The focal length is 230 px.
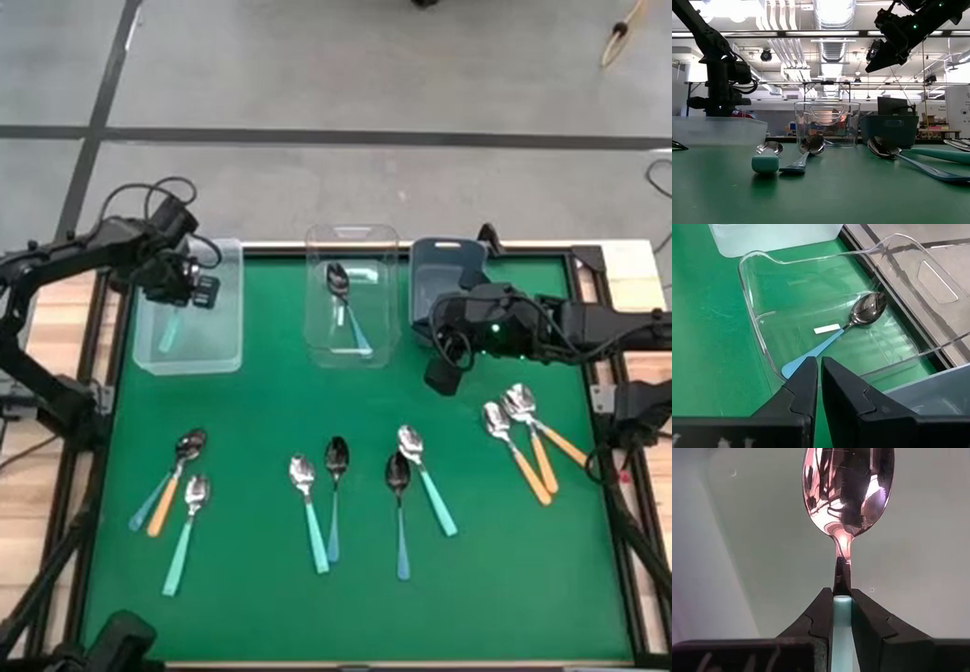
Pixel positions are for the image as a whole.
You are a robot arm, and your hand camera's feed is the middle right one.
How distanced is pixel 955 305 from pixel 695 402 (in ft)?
1.13

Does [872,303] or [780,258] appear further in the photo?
[780,258]

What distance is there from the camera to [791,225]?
0.39 m

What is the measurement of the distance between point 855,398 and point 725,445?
0.142 ft

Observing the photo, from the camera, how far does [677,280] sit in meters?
0.34

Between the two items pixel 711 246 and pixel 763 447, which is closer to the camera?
pixel 763 447

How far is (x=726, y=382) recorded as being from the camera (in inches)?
10.89

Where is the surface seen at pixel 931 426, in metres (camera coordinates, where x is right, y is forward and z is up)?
(0.017, 0.037, -0.014)

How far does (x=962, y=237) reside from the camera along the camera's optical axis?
2.27m

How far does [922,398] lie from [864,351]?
9.5cm

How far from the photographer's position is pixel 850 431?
6.9cm

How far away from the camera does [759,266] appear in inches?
15.44

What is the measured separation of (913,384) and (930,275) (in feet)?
0.56

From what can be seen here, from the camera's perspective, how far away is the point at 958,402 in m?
0.32

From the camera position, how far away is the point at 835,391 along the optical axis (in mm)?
82

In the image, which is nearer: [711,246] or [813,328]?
[813,328]

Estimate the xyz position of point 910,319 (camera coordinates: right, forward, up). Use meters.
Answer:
(0.140, 0.382, 0.027)

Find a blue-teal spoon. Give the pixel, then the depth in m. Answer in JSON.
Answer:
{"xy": [856, 319], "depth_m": 0.357}
